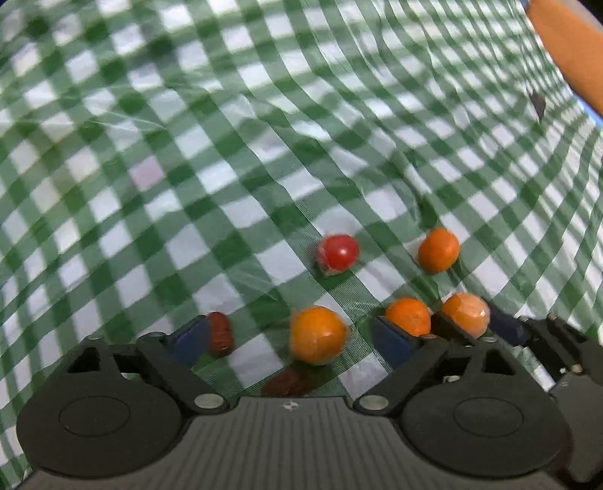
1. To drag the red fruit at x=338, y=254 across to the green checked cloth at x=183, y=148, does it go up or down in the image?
up
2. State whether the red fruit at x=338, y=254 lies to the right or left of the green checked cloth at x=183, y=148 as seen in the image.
right
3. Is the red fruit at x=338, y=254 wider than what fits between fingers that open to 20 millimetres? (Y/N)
Y
